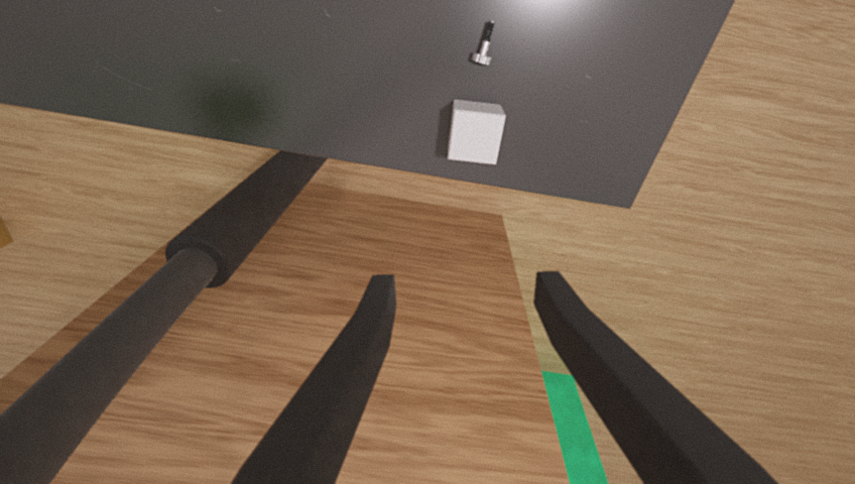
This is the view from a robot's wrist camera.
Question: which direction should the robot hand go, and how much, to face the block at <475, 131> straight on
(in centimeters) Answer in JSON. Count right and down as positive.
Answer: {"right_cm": 2.8, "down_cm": -3.1}

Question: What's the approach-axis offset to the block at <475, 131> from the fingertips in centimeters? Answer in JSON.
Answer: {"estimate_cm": 25.4}

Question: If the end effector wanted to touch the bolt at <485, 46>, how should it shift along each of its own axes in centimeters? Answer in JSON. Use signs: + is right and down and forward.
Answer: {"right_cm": 3.6, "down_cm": -10.8, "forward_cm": 27.9}

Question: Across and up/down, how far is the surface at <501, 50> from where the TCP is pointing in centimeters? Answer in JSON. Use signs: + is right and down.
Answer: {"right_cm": 5.4, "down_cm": -10.5}

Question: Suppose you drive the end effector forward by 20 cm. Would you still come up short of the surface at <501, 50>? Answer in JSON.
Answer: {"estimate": true}

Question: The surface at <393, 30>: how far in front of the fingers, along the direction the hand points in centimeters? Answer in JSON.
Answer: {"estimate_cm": 29.4}

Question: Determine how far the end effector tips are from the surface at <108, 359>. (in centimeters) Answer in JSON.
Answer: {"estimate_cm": 36.4}

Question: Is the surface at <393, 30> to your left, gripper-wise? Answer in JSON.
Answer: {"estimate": true}

